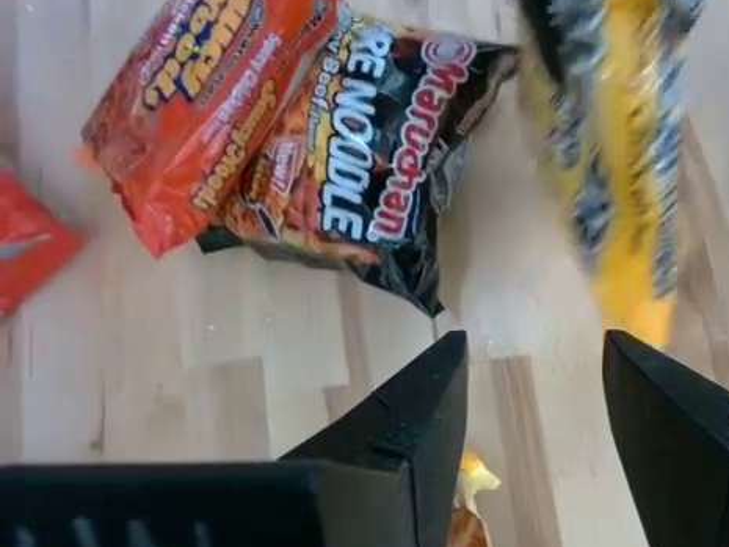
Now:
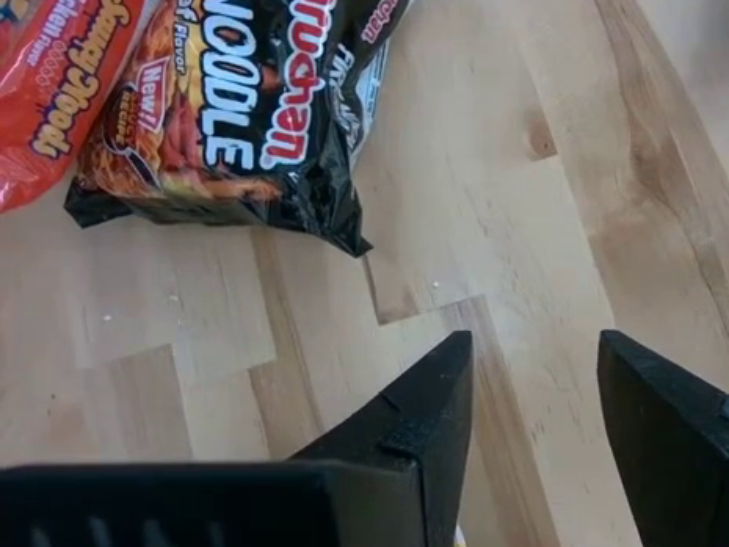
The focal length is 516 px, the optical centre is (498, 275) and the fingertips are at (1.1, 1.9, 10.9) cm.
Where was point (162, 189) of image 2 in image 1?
[279, 239]
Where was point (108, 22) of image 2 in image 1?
[261, 108]
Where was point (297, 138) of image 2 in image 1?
[398, 219]
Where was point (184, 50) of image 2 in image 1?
[315, 133]
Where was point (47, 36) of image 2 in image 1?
[219, 121]
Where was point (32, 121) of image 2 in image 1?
[196, 184]
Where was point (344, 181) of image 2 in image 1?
[430, 255]
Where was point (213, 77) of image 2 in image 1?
[336, 158]
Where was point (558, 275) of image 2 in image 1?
[594, 348]
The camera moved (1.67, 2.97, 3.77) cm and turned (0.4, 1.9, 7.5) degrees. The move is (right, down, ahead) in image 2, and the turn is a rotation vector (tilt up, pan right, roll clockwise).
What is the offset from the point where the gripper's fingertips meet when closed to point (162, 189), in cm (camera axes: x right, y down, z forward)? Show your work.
In image 1: (279, 239)
Lens distortion: small
Without the rotation = (279, 239) rotated by (-0.4, -1.9, -7.5) degrees = (256, 273)
Shift in x = 256 - 162 = 94 px
Pixels from centre = 256 - 498 = -242 px
Depth = (focal length * move right - pixels from centre * move ahead) / shift = (516 * 1.67 - (-242) * 3.77) / 94 = (861.72 - (-912.34)) / 94 = 1774.06 / 94 = 18.9 cm
Right of the camera: about -12.5 cm
Down from the camera: about -3.2 cm
Offset = (right, down, depth) - fingertips = (-12.5, -3.2, 18.9) - (1.1, 1.9, 10.9) = (-13.6, -5.1, 8.0) cm
Is that point where the fingertips would close? no
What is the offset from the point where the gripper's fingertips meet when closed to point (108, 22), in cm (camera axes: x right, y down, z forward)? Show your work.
In image 1: (261, 108)
Lens distortion: small
Without the rotation = (261, 108) rotated by (-0.4, -1.9, -7.5) degrees = (221, 143)
Shift in y = 143 - 22 = 121 px
Pixels from centre = 143 - 275 = -132 px
Depth = (focal length * move down - pixels from centre * move ahead) / shift = (516 * 2.97 - (-132) * 3.77) / 121 = (1532.52 - (-497.64)) / 121 = 2030.16 / 121 = 16.8 cm
Right of the camera = (x - centre x) * depth / focal length = (108 - 498) * 16.8 / 516 = -12.7 cm
Down from the camera = (y - centre y) * depth / focal length = (22 - 275) * 16.8 / 516 = -8.2 cm
Offset = (right, down, depth) - fingertips = (-12.7, -8.2, 16.8) - (1.1, 1.9, 10.9) = (-13.8, -10.1, 5.9) cm
Is that point where the fingertips would close? no
